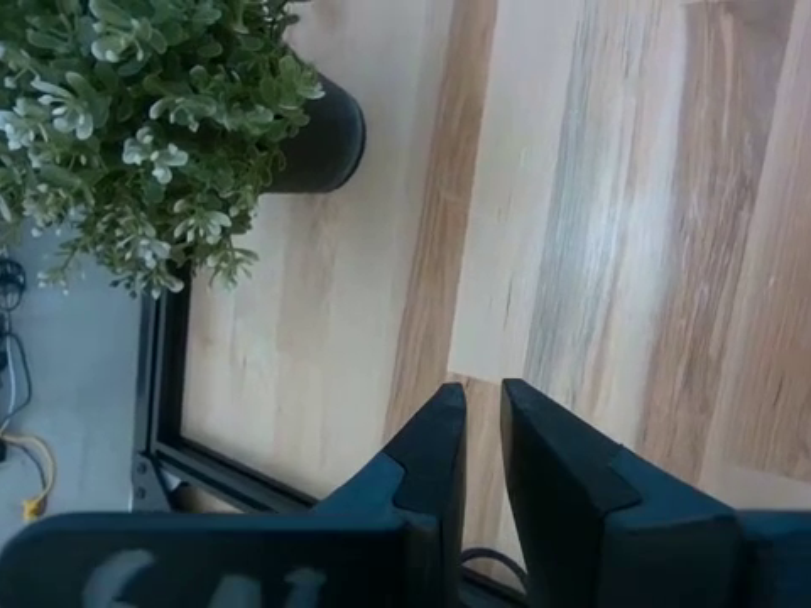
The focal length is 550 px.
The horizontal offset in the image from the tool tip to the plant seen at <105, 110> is 109 millimetres left.
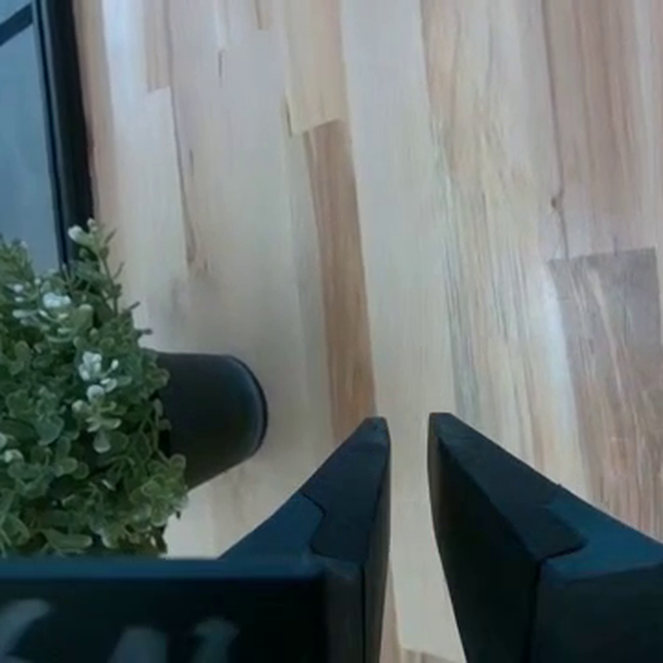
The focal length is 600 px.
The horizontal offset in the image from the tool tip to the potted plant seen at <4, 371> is 130 millimetres left.
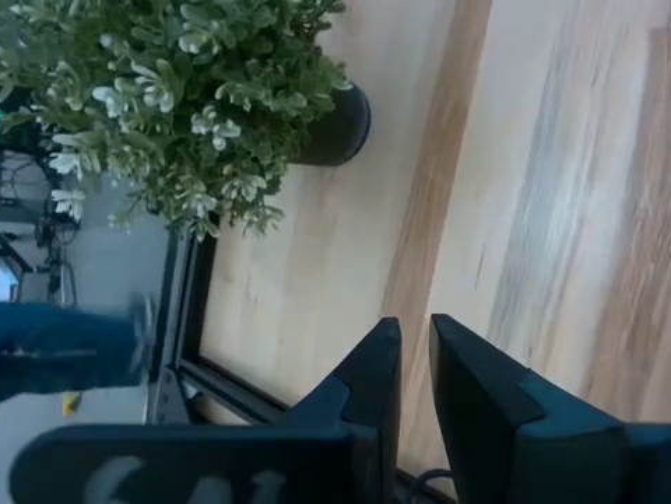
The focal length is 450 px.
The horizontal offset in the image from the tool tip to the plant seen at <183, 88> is 89 millimetres left.
